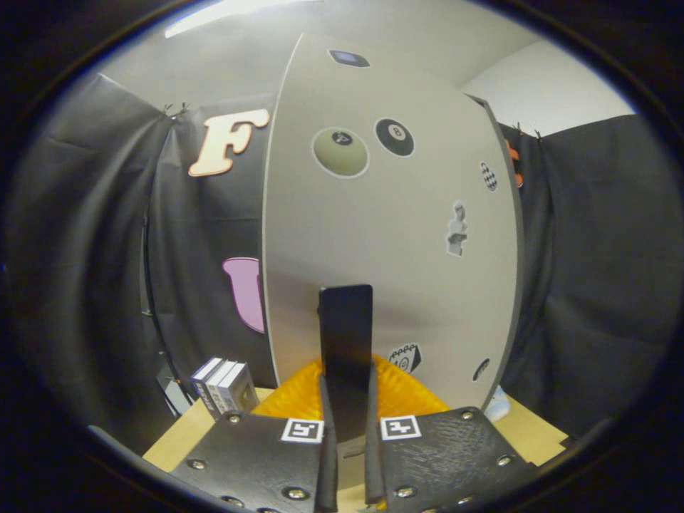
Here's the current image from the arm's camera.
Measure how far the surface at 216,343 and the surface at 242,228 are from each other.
Around 44.3 centimetres.
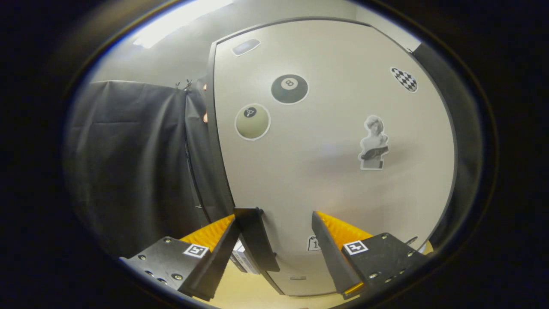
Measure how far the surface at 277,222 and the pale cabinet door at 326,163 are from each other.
Around 9.4 centimetres.
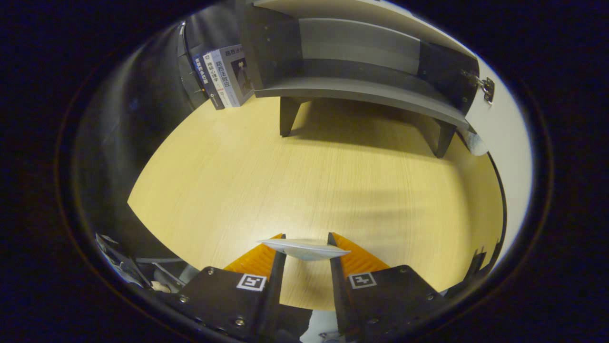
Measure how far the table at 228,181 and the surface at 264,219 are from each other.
Around 10.3 centimetres.
